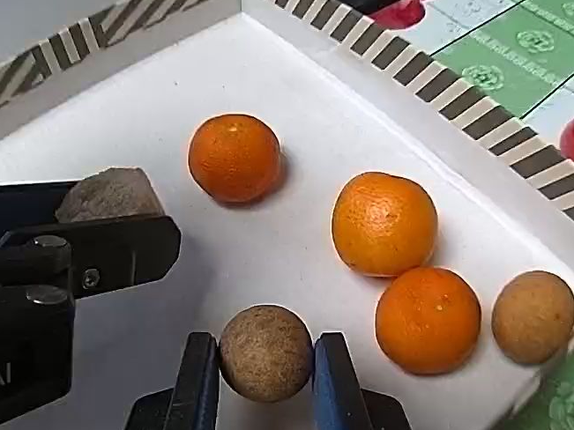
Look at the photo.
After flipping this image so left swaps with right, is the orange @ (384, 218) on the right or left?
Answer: Left.
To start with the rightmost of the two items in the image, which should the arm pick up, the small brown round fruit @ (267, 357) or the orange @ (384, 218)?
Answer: The orange.
